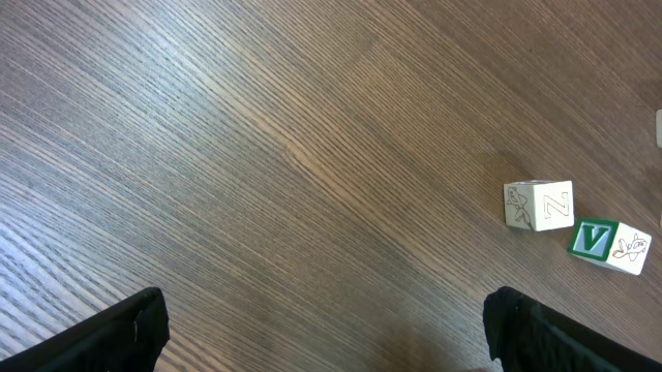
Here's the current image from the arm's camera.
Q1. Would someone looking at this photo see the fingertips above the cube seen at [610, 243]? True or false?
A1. False.

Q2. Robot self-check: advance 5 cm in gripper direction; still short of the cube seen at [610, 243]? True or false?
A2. true

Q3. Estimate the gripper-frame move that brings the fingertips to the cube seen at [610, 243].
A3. It's 18.9 cm right, 6.1 cm down and 11.5 cm forward.

